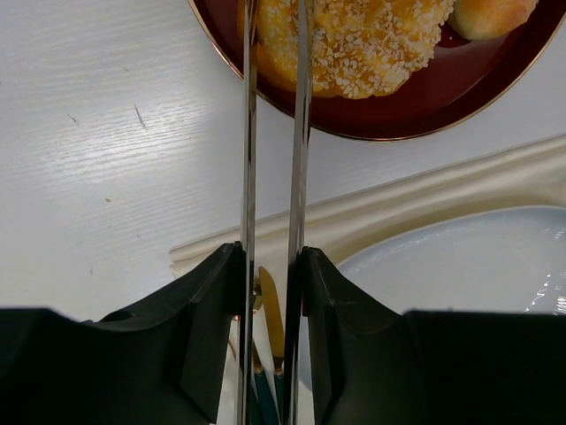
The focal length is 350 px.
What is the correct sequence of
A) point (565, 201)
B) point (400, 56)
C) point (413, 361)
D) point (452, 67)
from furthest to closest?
point (565, 201)
point (452, 67)
point (400, 56)
point (413, 361)

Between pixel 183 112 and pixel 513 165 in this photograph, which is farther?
pixel 513 165

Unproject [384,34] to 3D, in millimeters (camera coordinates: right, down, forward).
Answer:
(55, -99, 188)

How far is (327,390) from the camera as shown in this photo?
7.4 cm

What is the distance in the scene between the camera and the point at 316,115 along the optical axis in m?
0.261

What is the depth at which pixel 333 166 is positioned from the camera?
29.0cm

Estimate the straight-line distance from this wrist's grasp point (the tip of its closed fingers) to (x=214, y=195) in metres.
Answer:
0.144

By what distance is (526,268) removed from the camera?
338mm

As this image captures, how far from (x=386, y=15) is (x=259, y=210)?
166 millimetres

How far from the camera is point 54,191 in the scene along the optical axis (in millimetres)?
260

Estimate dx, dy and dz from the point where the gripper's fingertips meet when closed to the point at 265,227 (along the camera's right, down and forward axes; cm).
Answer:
(-0.8, -0.6, 14.3)

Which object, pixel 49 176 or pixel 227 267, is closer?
pixel 227 267

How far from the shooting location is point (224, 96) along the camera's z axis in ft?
0.854

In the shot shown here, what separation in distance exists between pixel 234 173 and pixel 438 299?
9.04 inches

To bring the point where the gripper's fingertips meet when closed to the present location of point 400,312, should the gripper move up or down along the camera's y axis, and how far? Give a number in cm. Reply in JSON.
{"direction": "down", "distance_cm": 7.7}

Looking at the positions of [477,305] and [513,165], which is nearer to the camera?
[513,165]

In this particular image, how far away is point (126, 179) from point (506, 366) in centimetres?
27.7

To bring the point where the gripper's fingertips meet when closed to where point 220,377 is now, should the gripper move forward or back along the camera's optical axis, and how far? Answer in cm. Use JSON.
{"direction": "back", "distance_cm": 2.9}

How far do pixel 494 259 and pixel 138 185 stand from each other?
0.328m

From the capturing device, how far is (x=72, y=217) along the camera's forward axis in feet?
0.879

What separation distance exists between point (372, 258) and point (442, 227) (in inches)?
2.56

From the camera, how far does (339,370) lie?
0.059 m

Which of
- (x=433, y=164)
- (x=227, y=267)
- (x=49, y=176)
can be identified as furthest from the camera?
(x=433, y=164)

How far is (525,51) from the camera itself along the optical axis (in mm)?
270

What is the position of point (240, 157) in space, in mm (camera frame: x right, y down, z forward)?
(-34, -46, 276)

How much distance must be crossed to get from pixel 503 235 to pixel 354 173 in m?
0.156

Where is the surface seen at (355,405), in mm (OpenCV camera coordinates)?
(13, 33, 60)
